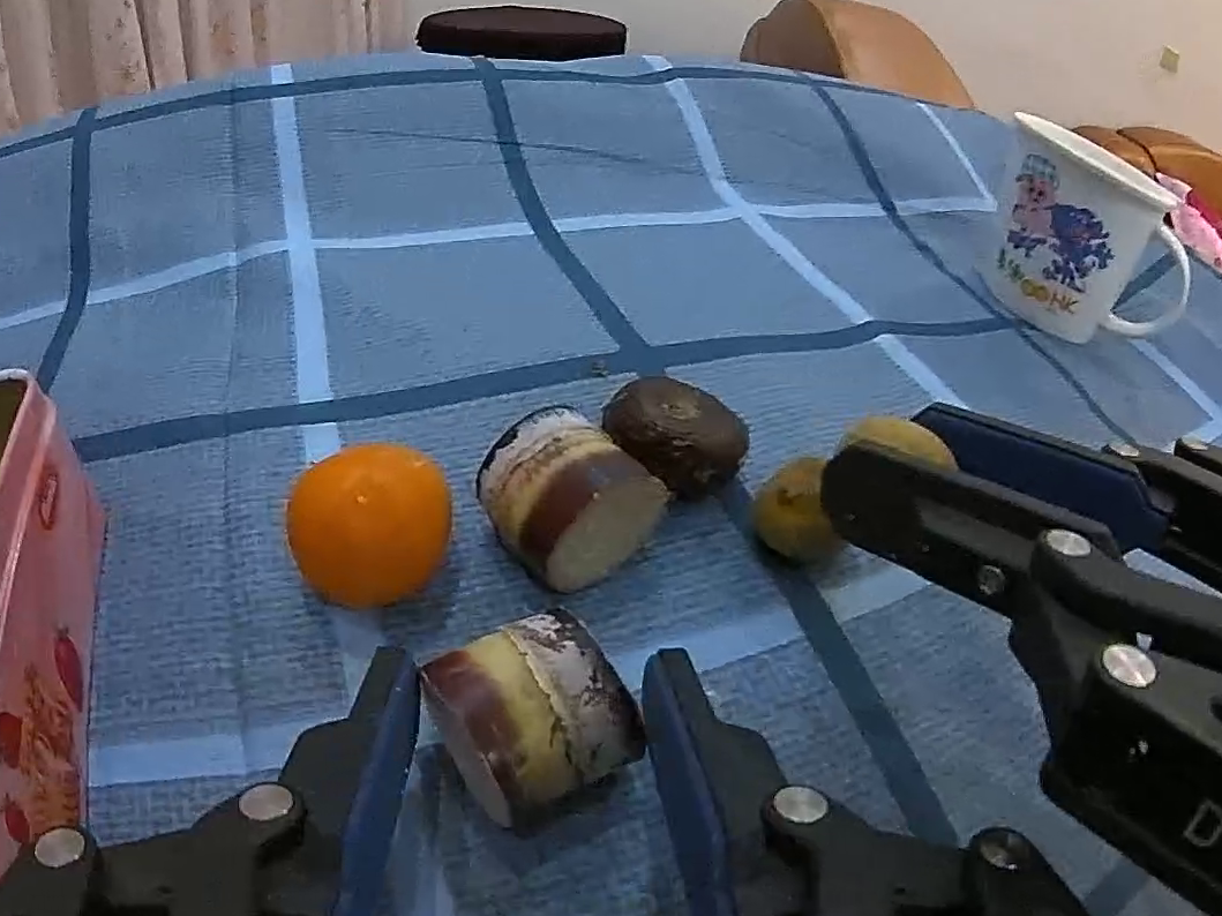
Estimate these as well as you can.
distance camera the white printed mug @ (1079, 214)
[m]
Around 0.239 m.
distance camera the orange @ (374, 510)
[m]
Around 0.144 m.
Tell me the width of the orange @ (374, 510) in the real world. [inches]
Around 1.4 in.
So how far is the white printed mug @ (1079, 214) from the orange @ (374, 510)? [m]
Around 0.333 m.
